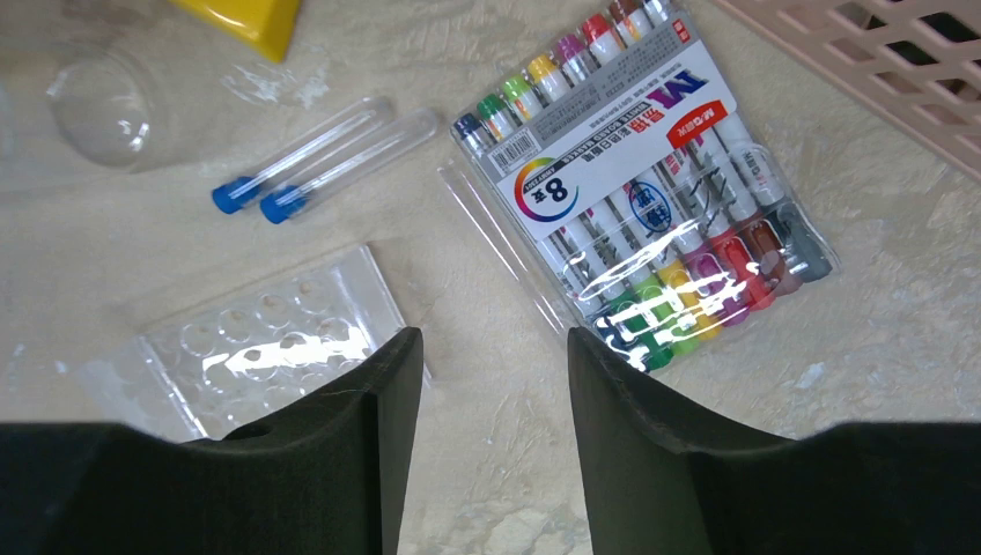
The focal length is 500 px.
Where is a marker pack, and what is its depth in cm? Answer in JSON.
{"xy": [621, 190], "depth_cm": 20.2}
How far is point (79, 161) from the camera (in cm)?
22.3
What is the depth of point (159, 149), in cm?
22.0
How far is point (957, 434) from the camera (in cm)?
3.4
